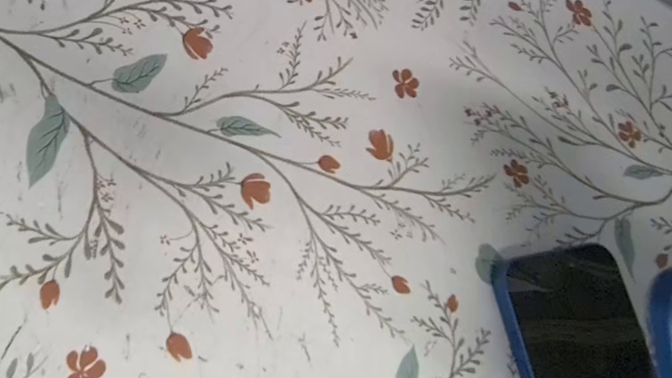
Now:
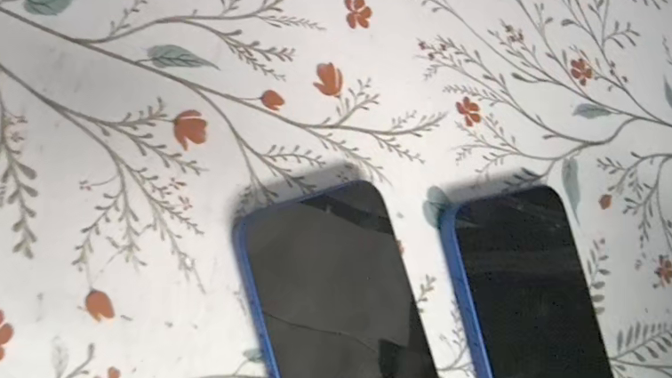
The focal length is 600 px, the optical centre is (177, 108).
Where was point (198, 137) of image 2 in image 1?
[263, 197]
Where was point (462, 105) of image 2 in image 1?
[510, 167]
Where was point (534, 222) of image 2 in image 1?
[587, 278]
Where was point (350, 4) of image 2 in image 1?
[398, 76]
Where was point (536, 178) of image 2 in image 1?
[588, 236]
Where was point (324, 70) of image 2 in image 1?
[375, 137]
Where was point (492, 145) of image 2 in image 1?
[541, 205]
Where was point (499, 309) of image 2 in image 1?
[555, 363]
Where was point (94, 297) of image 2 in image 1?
[174, 339]
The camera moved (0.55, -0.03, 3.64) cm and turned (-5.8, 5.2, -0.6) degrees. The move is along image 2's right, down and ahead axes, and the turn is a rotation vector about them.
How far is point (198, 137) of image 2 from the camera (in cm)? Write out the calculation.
In image 1: (263, 197)
Lens distortion: small
Without the rotation = (263, 197) rotated by (5.8, -5.2, 0.6) degrees = (207, 136)
Disparity in x = 207 - 198 = 9 px, too small to triangulate
Depth by eye ≈ 24.8 cm
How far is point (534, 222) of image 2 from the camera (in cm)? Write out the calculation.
In image 1: (587, 278)
Lens distortion: small, but non-square pixels can throw off triangulation
Depth by eye ≈ 28.1 cm
